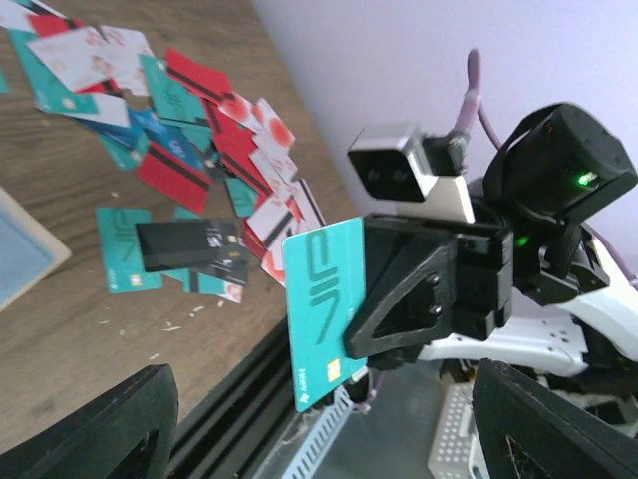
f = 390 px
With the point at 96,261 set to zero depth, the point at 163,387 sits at -27 cm.
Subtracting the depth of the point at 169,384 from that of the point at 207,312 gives 35 cm.
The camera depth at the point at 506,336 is 47 cm.
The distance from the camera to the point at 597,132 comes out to 25 cm.
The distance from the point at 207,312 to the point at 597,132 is 39 cm.
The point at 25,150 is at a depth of 34 cm.
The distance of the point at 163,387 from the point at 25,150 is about 36 cm.
